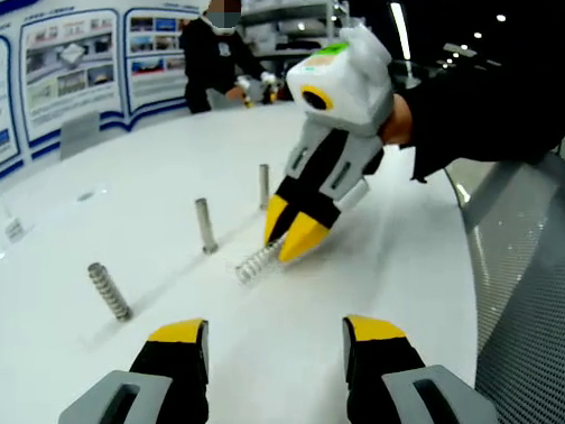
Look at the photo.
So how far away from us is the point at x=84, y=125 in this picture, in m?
1.20 meters
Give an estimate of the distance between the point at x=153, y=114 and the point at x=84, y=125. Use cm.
85 centimeters
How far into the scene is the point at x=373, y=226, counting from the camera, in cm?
27 centimeters
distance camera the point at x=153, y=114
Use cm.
196 centimeters
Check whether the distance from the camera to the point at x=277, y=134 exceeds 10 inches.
Yes
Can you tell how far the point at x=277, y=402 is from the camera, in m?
0.11 meters
